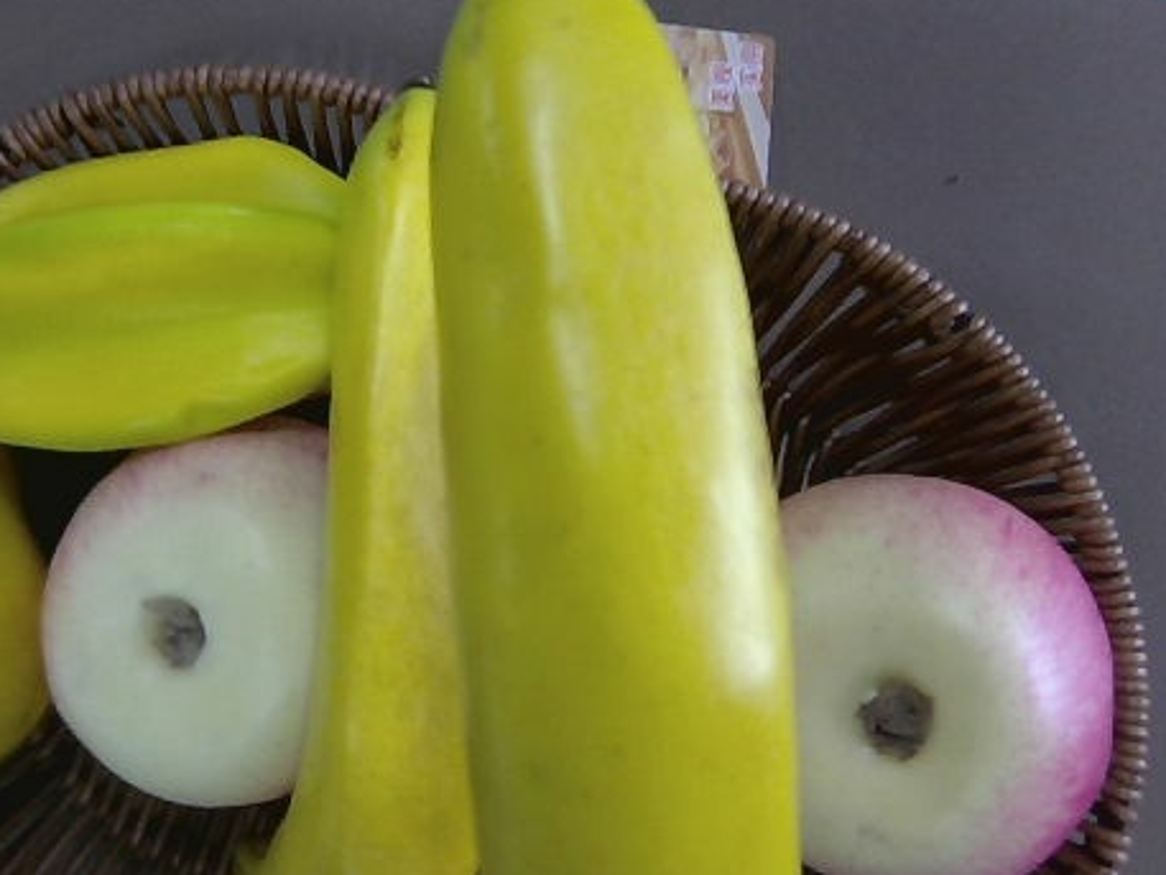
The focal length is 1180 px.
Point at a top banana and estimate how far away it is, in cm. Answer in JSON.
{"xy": [623, 628], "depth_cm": 12.3}
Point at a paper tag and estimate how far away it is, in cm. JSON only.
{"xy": [725, 67], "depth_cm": 29.8}
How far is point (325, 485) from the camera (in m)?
0.234
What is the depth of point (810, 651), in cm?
21.5
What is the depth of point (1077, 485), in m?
0.249
